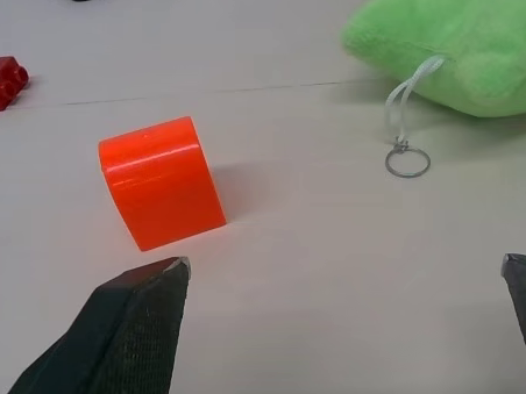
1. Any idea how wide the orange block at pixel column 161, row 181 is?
3.4 cm
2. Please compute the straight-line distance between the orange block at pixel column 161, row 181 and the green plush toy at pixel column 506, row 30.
13.0 cm
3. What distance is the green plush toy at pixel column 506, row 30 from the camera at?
15.9 cm
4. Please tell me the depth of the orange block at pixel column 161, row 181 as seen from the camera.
15.4 cm
